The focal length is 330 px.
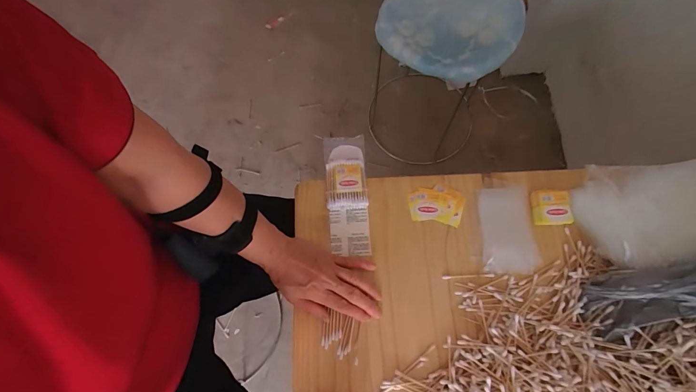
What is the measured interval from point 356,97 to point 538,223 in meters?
0.789

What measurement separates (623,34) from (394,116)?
0.665 metres

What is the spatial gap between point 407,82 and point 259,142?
539mm

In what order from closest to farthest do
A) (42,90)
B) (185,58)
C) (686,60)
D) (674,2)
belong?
(42,90) < (674,2) < (686,60) < (185,58)

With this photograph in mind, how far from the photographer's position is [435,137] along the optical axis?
107.9cm

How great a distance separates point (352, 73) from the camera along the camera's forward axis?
1.161m

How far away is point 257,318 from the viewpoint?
91.4 cm

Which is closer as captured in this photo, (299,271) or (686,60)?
(299,271)

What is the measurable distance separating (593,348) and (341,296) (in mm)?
322

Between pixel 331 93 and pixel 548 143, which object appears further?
pixel 331 93

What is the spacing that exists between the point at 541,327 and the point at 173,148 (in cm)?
47.3

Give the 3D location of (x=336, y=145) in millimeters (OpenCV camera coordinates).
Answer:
(-18, -80, 520)

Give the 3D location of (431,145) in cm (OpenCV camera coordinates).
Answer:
(27.3, -16.5, 108.1)

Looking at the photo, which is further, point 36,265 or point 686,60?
point 686,60

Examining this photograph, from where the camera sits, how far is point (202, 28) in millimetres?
1292

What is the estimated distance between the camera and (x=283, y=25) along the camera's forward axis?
121.1 cm

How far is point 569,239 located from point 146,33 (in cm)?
161.7

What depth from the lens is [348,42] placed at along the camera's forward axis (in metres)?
1.212

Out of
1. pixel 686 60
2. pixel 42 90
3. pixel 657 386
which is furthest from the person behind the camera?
pixel 686 60

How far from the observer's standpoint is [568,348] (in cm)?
41.7

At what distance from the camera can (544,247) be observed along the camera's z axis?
46.5cm

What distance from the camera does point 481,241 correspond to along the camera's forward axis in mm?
473

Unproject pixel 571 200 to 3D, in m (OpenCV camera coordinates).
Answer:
(0.317, 0.006, 0.466)
